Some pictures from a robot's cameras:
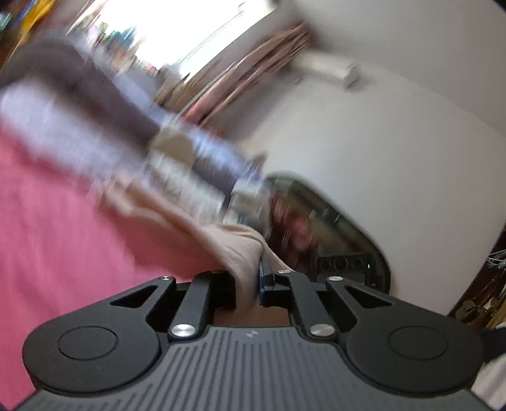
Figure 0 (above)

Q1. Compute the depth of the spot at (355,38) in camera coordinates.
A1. 1.88 m

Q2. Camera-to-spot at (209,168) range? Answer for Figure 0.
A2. 1.24 m

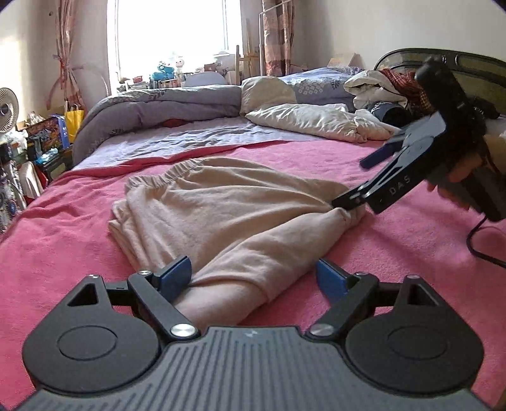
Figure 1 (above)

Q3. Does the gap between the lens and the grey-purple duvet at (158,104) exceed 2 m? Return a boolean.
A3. false

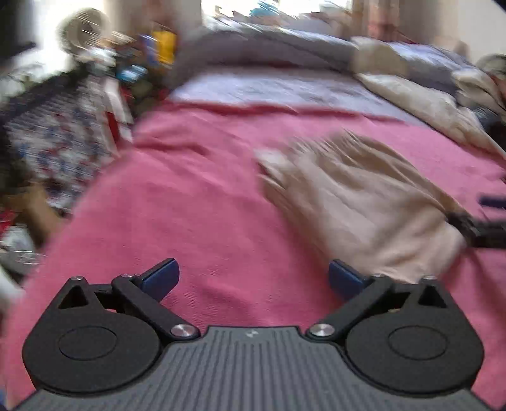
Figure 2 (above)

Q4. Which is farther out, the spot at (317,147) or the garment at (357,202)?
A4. the spot at (317,147)

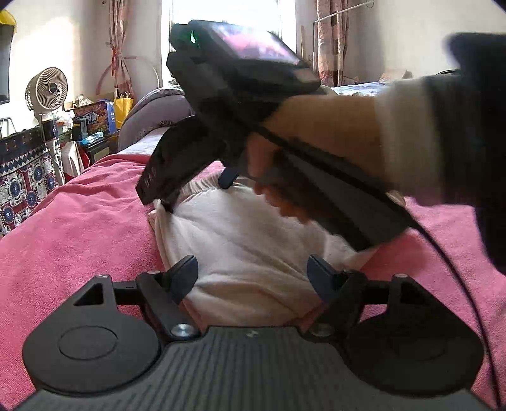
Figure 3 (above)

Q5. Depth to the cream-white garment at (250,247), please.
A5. 0.16 m

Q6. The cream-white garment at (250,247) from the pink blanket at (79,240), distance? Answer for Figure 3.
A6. 0.16 m

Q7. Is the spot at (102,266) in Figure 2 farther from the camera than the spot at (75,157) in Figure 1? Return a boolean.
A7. false

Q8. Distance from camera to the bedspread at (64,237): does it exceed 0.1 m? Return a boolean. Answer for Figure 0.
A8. true

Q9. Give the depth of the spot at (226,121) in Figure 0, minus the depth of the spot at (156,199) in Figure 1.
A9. 2.36 m

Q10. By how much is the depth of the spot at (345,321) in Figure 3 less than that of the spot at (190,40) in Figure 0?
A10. 2.26 m

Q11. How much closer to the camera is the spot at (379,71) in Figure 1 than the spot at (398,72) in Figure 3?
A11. 0.81 m

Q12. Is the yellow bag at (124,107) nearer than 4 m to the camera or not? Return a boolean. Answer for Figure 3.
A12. true

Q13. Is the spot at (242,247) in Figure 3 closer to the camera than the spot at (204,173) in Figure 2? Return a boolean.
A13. true

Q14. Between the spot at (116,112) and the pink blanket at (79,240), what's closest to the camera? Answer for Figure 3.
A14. the pink blanket at (79,240)

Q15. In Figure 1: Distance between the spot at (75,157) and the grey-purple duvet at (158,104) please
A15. 0.42 m

